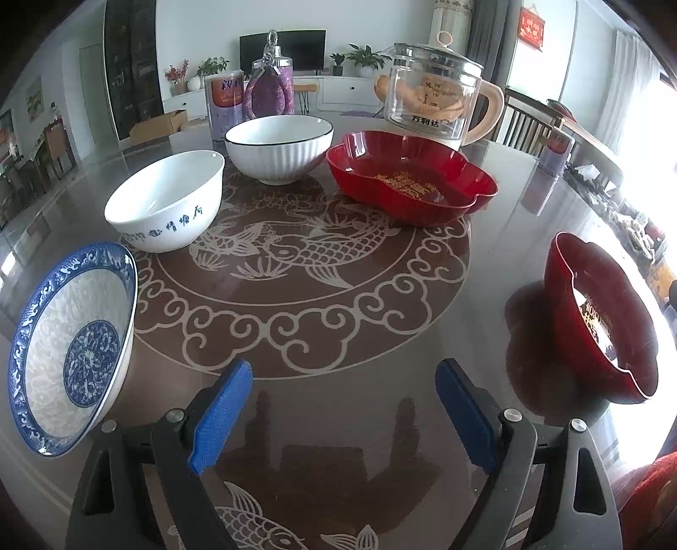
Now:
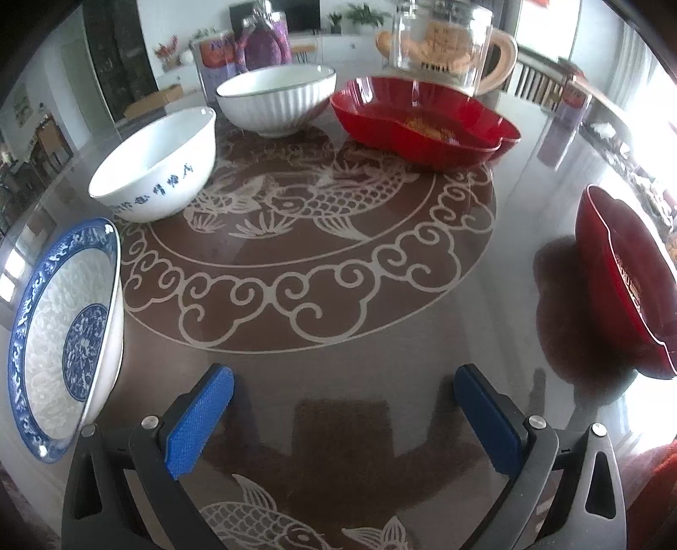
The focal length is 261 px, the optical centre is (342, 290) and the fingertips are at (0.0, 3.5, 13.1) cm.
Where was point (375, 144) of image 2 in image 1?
[363, 200]
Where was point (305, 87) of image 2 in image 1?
[305, 142]
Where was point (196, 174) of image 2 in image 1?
[203, 216]
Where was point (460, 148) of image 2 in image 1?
[438, 207]
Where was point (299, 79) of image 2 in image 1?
[300, 132]
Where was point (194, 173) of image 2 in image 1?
[202, 215]
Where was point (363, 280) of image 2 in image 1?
[345, 323]
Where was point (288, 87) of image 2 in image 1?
[290, 142]
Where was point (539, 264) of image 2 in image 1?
[510, 308]
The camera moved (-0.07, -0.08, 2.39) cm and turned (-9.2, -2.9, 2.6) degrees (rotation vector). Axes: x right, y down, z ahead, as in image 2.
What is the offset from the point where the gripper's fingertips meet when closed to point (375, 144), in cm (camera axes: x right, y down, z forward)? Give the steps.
Same point in image 1: (363, 200)
Lens distortion: too large to triangulate
Estimated depth: about 18.5 cm
Right of the camera: about 2.7 cm
Down from the camera: about -11.8 cm
From the fingertips = (right, down, depth) - fingertips = (2.7, -11.8, 18.5) - (0.0, 3.5, 13.1) = (2.7, -15.3, 5.4) cm
Between the fingers? no
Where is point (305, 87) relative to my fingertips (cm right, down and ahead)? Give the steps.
Same point in image 1: (305, 142)
Lens distortion: too large to triangulate
Estimated depth: about 15.6 cm
Right of the camera: about -2.9 cm
Down from the camera: about -15.8 cm
From the fingertips = (right, down, depth) - fingertips = (-2.9, -15.8, 15.6) - (0.0, 3.5, 13.1) = (-2.9, -19.3, 2.5) cm
Between the fingers? no
